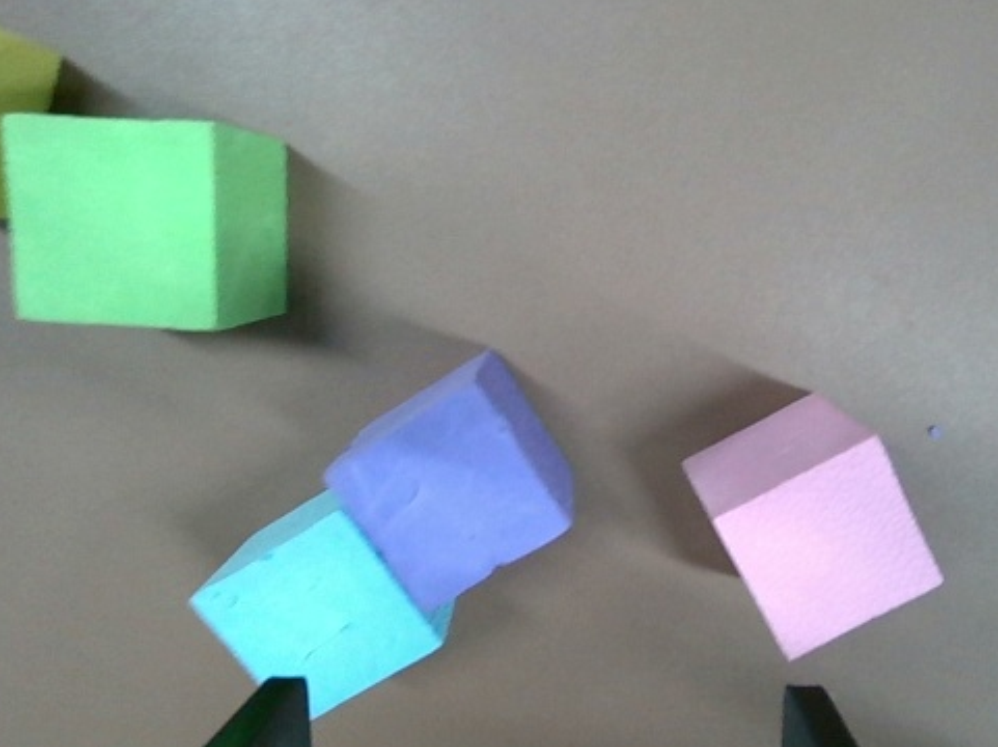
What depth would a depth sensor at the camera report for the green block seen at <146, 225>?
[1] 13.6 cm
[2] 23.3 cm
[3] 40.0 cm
2
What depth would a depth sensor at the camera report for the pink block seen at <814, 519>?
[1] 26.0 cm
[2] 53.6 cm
1
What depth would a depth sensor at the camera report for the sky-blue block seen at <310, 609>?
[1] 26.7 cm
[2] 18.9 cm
1
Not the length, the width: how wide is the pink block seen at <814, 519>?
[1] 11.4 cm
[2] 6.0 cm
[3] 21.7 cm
2
